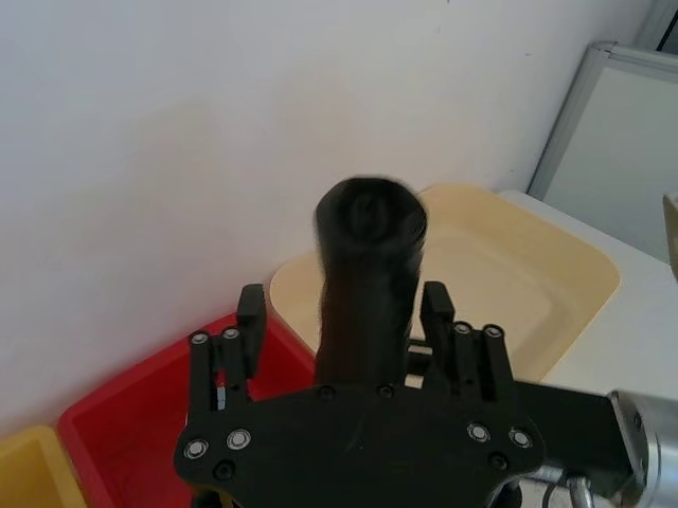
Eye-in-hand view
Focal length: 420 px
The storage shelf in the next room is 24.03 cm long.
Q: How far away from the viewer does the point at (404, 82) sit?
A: 438 millimetres from the camera.
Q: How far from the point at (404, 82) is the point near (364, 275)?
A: Roughly 355 millimetres.
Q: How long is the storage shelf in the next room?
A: The storage shelf is 24.03 cm long.
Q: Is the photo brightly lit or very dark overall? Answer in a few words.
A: Fairly brightly lit
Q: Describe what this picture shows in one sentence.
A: A black robot gripper with a dark cylindrical object between its fingers is in front of red, yellow and cream plastic containers beside a pale wall.
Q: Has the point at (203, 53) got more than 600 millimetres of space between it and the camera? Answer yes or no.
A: No.
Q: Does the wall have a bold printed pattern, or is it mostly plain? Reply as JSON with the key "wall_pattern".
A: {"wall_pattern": "mostly plain"}
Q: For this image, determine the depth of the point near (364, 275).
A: 144 millimetres.
